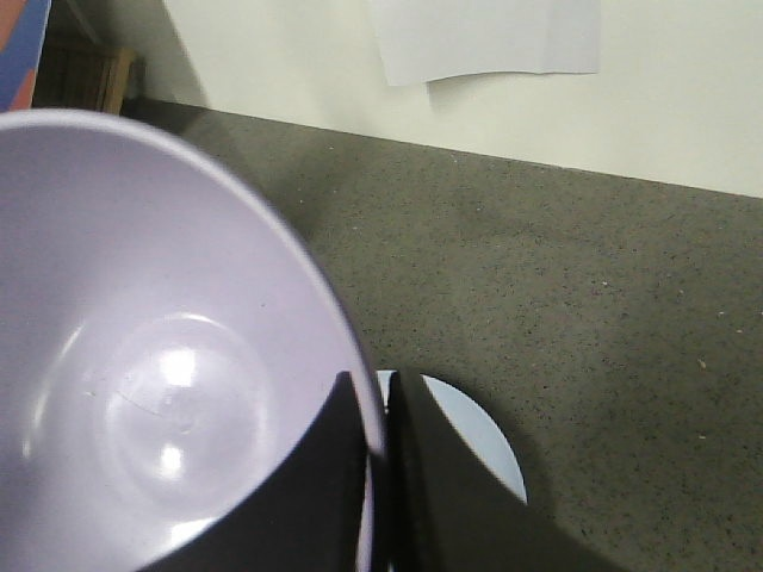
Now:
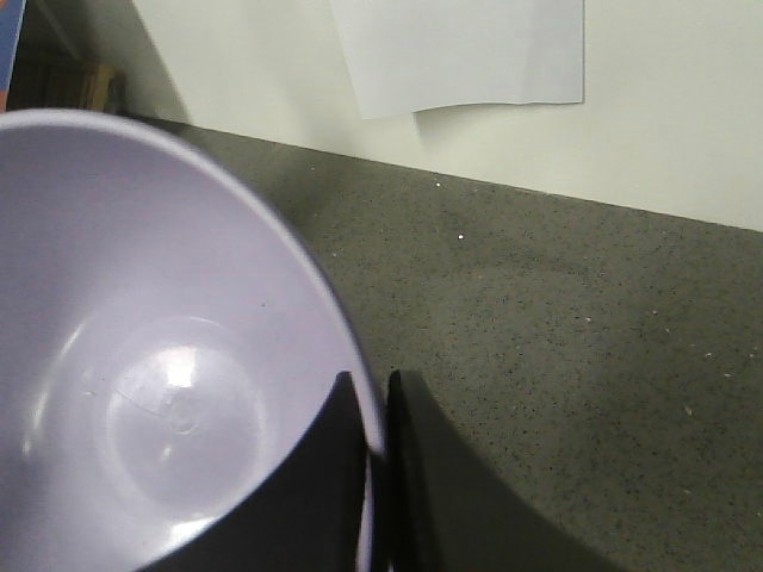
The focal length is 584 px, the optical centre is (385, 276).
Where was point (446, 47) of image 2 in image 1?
[467, 21]
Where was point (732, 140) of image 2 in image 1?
[744, 108]
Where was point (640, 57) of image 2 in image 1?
[656, 29]
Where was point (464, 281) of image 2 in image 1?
[482, 250]
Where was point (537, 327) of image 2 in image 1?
[554, 291]
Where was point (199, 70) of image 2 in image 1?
[219, 53]
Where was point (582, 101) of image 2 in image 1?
[597, 71]
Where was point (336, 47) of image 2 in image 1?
[357, 25]
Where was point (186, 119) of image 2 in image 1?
[204, 103]
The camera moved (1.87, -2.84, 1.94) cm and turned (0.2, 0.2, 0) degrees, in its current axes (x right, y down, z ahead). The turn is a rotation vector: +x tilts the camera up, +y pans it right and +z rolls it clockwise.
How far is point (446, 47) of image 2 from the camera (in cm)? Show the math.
In image 1: (467, 21)
Lens distortion: small
With the camera's turn undone = (467, 21) rotated by (-0.2, -0.2, 0) degrees = (465, 24)
Shift in y = 24 - 47 = -23 px
Pixels from centre = 24 - 276 = -252 px
Depth = (focal length × move down - pixels from centre × move ahead) / shift = (584 × (-2.84) - (-252) × 1.94) / (-23) = (-1658.56 - (-488.88)) / (-23) = -1169.68 / (-23) = 50.9 cm
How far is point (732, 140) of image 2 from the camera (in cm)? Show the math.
In image 1: (744, 108)
Lens distortion: small
With the camera's turn undone = (744, 108) rotated by (-0.2, -0.2, 0) degrees = (741, 111)
Shift in y = 111 - 140 = -29 px
Pixels from centre = 111 - 276 = -165 px
Depth = (focal length × move down - pixels from centre × move ahead) / shift = (584 × (-2.84) - (-165) × 1.94) / (-29) = (-1658.56 - (-320.1)) / (-29) = -1338.46 / (-29) = 46.2 cm
